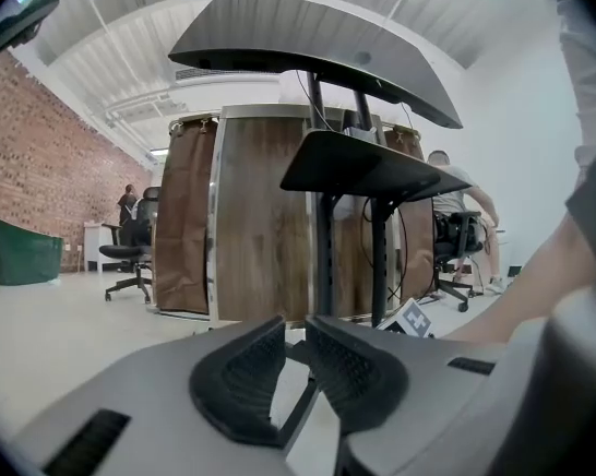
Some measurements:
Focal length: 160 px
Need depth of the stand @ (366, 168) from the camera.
28.6 centimeters.

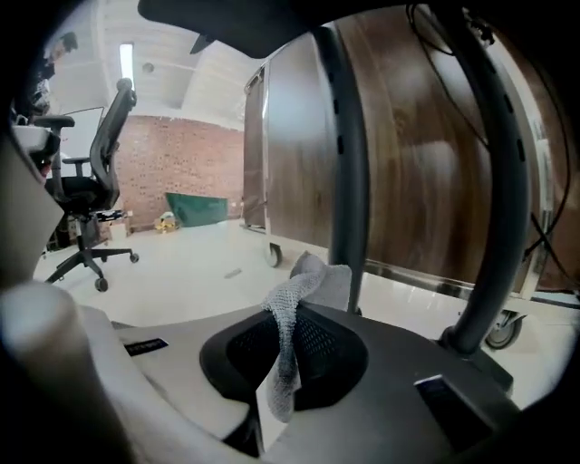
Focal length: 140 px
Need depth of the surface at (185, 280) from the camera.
52.0 centimeters.

